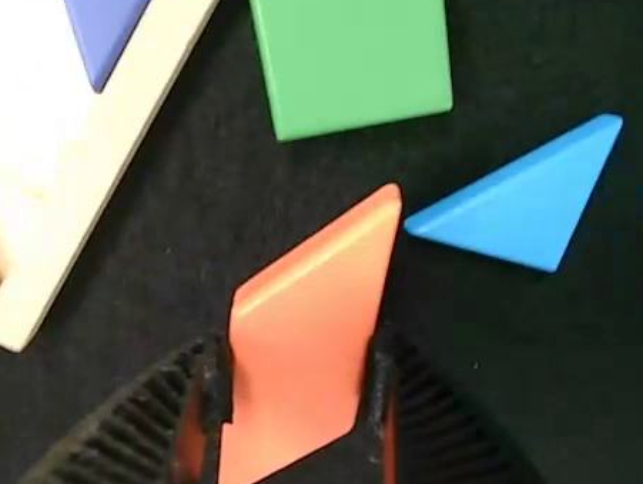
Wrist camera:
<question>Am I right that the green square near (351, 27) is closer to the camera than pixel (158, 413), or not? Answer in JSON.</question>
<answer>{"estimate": false}</answer>
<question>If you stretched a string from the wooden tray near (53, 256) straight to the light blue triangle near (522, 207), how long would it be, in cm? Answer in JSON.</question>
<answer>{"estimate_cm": 10.0}</answer>
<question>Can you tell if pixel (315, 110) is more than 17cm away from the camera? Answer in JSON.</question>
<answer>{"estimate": false}</answer>
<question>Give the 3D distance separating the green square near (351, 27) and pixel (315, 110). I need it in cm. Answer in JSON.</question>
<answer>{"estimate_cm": 1.6}</answer>
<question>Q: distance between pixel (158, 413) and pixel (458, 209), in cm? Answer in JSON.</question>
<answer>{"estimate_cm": 7.4}</answer>
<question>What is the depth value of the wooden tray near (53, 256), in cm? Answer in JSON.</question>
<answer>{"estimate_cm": 13.6}</answer>
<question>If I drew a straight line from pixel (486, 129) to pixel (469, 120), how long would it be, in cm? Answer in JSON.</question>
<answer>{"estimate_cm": 0.4}</answer>
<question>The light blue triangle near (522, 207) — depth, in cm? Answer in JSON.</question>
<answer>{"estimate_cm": 13.8}</answer>
